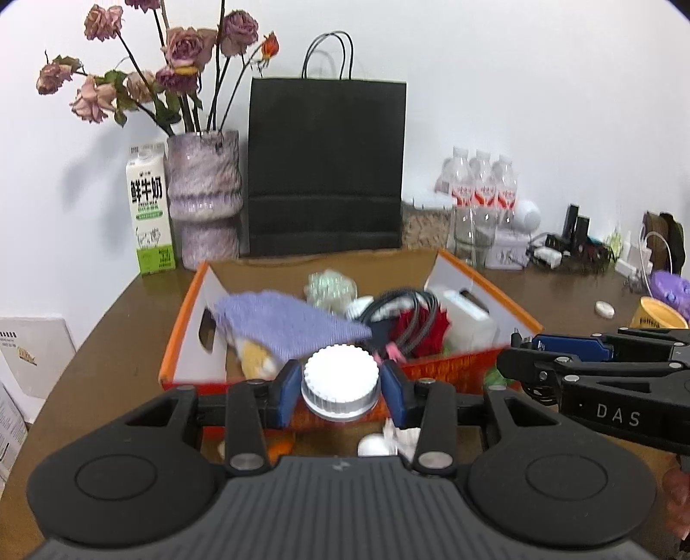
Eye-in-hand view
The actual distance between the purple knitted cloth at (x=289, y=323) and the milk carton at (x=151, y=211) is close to 389 mm.
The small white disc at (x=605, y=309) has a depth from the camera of 435 mm.
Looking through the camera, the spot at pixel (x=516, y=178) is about 670 mm away.
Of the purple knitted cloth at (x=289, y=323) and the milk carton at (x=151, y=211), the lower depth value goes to the purple knitted cloth.
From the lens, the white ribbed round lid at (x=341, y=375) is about 148 mm away.
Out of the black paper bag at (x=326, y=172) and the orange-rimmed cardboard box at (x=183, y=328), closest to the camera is the orange-rimmed cardboard box.
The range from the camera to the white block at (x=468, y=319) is 298 mm.
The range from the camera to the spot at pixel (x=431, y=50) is 514 mm.
